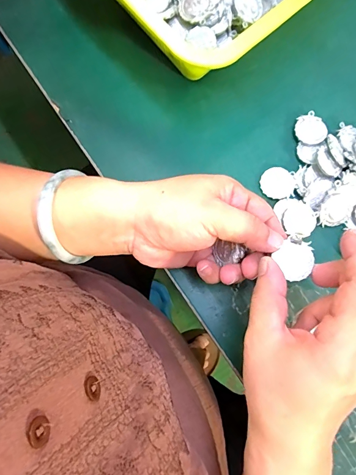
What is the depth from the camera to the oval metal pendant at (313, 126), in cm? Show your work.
Edges: (303, 115), (317, 144)
Actual size across the view: about 2.9 cm
Size in pixels = sqrt((317 - 303)^2 + (144 - 115)^2) = 32 px
Focal length: about 350 px
Depth = focal length * actual size / size in pixels = 350 * 2.9 / 32 = 31.7 cm
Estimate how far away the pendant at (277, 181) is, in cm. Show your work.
Edges: (259, 182), (295, 182)
Actual size across the view: about 3.1 cm
Size in pixels = 295 - 259 = 36 px
Depth = focal length * actual size / size in pixels = 350 * 3.1 / 36 = 30.1 cm
